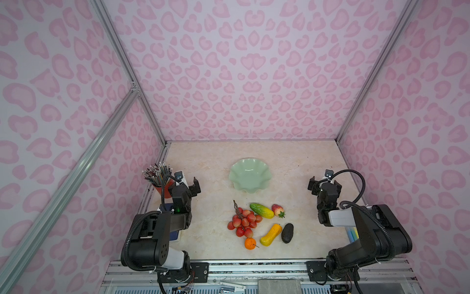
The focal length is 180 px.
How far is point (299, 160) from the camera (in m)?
1.13
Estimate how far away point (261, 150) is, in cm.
118.7
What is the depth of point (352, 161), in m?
1.15
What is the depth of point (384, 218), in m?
0.51
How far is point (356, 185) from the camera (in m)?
1.06
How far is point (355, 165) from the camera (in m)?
1.12
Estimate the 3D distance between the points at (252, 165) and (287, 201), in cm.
27.3
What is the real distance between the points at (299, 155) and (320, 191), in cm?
43.9
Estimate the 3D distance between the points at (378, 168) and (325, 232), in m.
0.43
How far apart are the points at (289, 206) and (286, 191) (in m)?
0.09
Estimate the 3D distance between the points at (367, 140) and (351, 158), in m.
0.18
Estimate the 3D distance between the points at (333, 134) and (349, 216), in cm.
80.4
